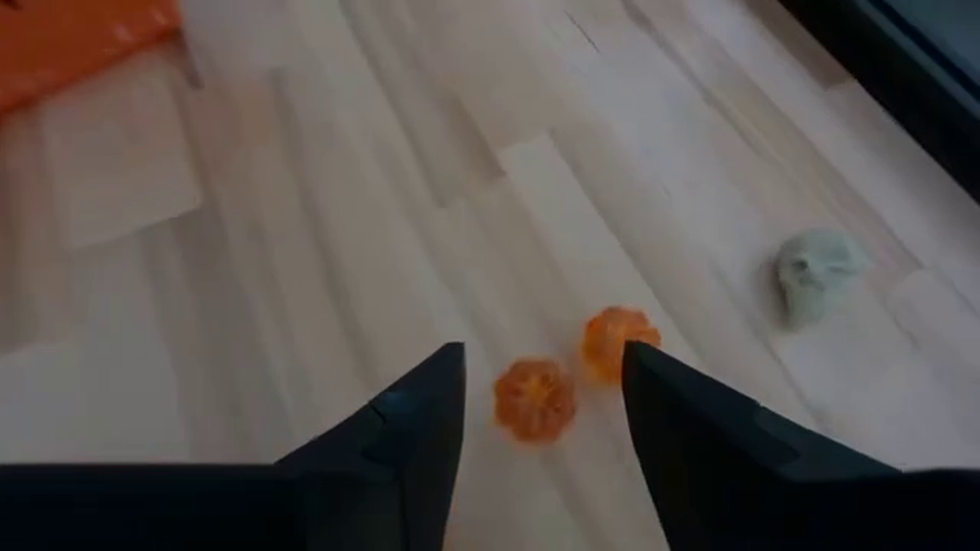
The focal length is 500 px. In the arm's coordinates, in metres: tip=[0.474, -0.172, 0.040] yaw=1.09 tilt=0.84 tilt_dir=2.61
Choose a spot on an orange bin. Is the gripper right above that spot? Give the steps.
Orange bin: pixel (66, 37)
Spot straight below the gripper: (528, 396)
Offset right in the image ≈ -0.154 m
Offset up in the image ≈ 0.112 m
Image right, in the arm's axes = (cos(yaw), sin(yaw)) = (cos(1.09), sin(1.09)) = (0.462, 0.887)
Image up, in the arm's axes = (-sin(yaw), cos(yaw)) = (-0.887, 0.462)
Move = offset right × image right + offset up × image up = -0.154 × (0.462, 0.887) + 0.112 × (-0.887, 0.462) = (-0.170, -0.085) m
Goal = tip + move = (0.474, -0.172) + (-0.170, -0.085) = (0.304, -0.257) m
Distance to move = √((-0.170)² + (-0.085)²) = 0.190 m
Lined up (within 0.02 m)? 0.190 ≥ 0.02, so no
